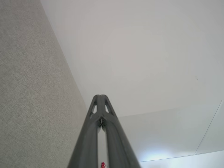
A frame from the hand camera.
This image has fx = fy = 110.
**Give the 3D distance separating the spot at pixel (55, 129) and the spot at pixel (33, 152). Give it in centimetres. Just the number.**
6.7

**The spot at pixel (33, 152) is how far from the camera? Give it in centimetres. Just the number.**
17.9

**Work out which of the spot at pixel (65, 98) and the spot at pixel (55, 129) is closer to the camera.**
spot at pixel (55, 129)

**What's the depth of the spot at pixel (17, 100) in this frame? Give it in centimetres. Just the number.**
16.1

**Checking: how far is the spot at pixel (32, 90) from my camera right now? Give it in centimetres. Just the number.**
19.4

